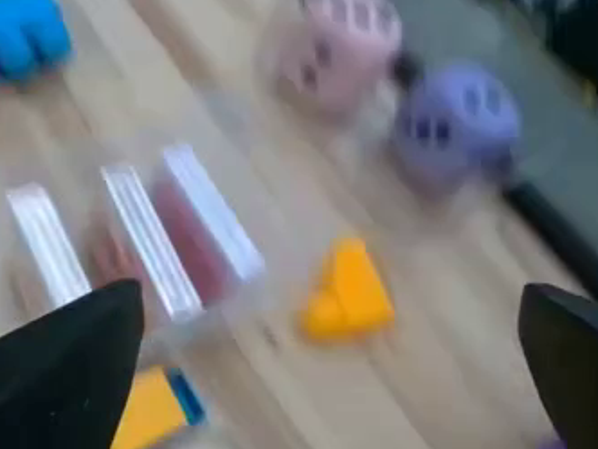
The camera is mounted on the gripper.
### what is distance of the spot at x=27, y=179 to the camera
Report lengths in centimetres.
approx. 37.9 centimetres

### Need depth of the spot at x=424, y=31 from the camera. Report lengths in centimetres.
approx. 249.2 centimetres

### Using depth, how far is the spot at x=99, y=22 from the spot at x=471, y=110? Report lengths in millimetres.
approx. 318 millimetres

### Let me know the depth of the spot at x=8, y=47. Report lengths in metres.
approx. 0.396 metres

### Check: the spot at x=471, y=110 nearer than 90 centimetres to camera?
yes

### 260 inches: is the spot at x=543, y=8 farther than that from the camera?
no

